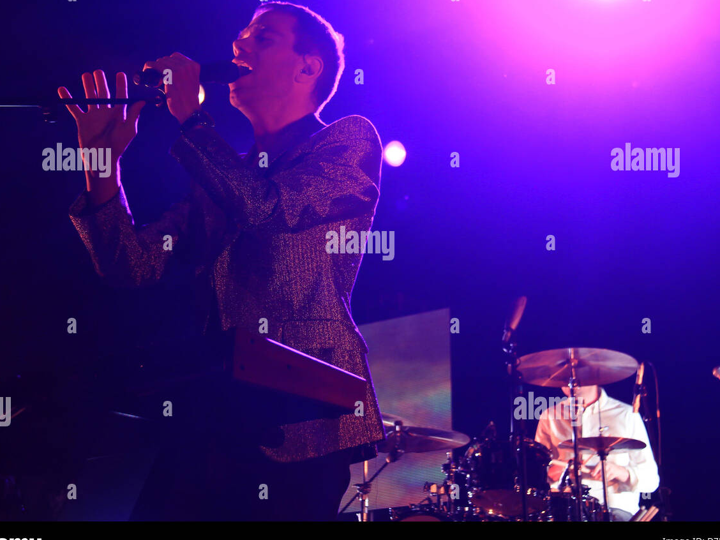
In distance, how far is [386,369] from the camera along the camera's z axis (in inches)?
166

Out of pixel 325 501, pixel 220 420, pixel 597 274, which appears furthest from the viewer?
pixel 597 274

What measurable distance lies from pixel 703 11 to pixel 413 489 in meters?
3.19

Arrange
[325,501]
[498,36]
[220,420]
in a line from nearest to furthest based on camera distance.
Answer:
[220,420] < [325,501] < [498,36]

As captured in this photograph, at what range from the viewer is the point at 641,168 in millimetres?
3524

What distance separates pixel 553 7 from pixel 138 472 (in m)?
3.02

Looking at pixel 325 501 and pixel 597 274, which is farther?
pixel 597 274

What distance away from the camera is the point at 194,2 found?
277cm

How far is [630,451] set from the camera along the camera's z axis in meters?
4.29

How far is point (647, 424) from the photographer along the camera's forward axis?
3.96 metres

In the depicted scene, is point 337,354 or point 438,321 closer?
point 337,354

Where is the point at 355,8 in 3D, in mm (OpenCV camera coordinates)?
(-19, -1215, 3152)

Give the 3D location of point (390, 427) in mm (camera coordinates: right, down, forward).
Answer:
(169, 876, 3763)

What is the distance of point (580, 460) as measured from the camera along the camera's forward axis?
379 centimetres

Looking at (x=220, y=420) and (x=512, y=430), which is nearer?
(x=220, y=420)

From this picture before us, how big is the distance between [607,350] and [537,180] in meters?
1.09

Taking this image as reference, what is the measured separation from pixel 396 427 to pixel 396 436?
52 mm

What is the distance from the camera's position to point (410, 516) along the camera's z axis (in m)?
3.65

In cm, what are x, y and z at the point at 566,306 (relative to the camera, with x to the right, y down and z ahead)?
(136, 24, 445)

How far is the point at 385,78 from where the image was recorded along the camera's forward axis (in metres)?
3.34

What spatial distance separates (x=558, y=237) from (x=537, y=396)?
1.22 metres

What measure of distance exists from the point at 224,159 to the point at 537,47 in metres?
2.81
